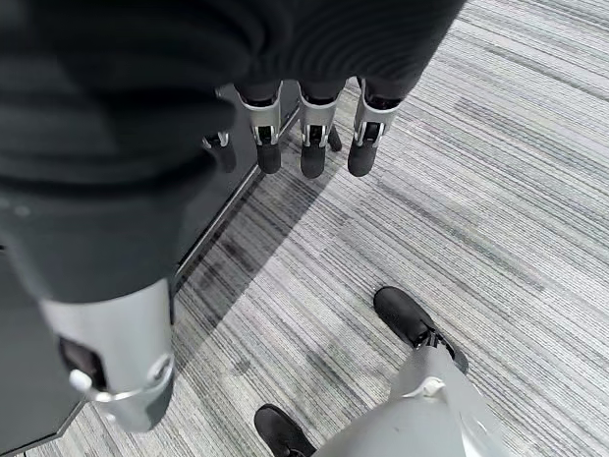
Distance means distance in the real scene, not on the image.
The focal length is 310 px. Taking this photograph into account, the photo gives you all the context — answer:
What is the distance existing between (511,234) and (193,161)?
629mm

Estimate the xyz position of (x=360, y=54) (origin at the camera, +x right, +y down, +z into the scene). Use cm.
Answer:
(1.4, -4.5, 8.3)

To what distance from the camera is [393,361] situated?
22.59 inches

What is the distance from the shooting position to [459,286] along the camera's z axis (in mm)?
570

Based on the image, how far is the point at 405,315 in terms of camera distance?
0.55 meters

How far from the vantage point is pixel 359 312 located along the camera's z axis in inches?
23.99

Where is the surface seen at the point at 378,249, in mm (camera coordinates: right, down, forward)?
(146, 41, 626)

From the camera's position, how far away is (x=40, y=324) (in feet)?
1.12

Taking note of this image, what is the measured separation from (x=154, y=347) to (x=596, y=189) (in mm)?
706

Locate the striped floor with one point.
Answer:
(541, 190)

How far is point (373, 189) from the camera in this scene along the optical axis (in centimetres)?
65.6

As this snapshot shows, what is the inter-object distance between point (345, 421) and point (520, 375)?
305mm

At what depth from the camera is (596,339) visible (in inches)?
19.57

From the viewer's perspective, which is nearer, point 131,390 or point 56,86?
point 56,86

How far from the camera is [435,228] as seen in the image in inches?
23.73

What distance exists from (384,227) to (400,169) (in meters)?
0.12

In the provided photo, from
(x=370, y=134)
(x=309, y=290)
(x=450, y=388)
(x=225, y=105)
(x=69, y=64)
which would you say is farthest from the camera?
(x=309, y=290)

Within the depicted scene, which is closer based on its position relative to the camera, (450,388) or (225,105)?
(225,105)
